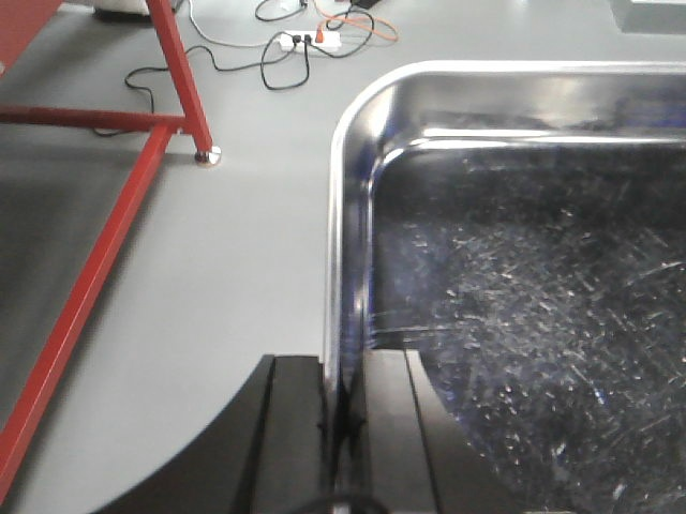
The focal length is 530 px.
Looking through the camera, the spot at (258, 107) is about 174.1 centimeters away.
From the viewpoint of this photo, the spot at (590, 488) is 18.1 centimeters away.
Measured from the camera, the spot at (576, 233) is 23.4 centimeters away.
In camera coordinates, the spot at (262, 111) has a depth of 172.5 centimeters.
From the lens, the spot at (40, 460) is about 108.6 centimeters away.
